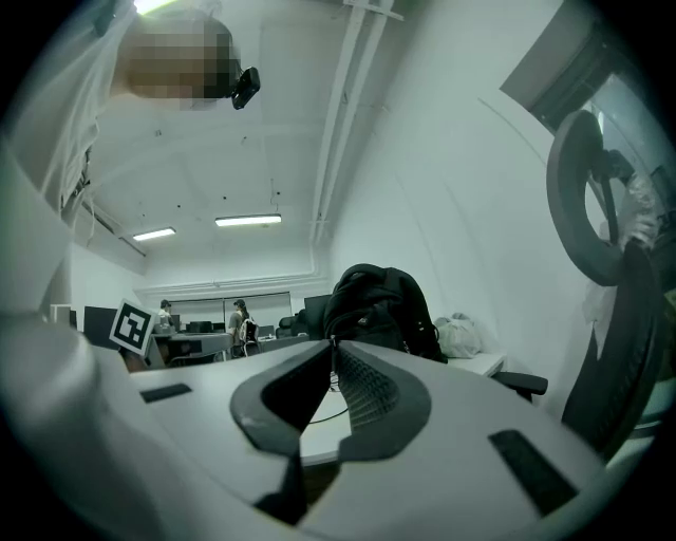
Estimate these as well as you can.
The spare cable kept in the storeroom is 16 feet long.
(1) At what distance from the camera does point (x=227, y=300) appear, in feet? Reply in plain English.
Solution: Close to 11 feet.
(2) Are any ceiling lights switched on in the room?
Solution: Yes, they are lit.
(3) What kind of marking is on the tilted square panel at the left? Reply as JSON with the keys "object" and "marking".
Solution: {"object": "tilted square panel", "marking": "black and white blocky marker pattern"}
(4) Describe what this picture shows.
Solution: A fisheye view past a gripper's dark jaws shows a white-walled office with a black bag on a table, desks and people in the background, and a person with a blurred face leaning in at the top left.
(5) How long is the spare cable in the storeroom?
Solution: 16 feet
